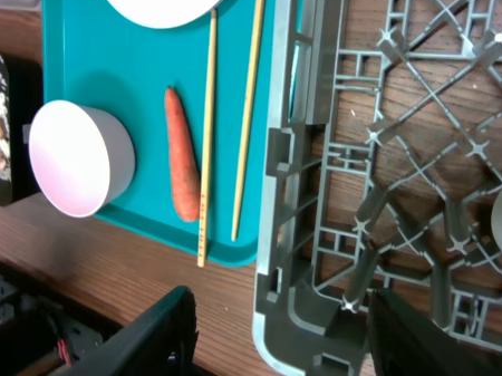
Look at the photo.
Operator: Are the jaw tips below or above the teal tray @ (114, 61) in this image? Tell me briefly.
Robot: The jaw tips appear below the teal tray @ (114, 61) in the image.
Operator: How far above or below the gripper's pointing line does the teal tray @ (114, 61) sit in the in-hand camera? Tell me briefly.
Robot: The teal tray @ (114, 61) is 2.1 cm up.
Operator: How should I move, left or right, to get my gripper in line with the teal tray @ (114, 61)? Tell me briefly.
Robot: Pretty sure it's left.
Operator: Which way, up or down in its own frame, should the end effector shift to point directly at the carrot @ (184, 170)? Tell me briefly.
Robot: Move down.
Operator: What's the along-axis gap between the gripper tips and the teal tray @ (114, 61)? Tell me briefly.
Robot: 32.0 cm or so.
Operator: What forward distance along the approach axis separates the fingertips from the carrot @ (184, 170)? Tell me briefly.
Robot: 23.9 cm from the fingertips.
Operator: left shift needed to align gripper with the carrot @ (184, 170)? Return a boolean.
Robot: true
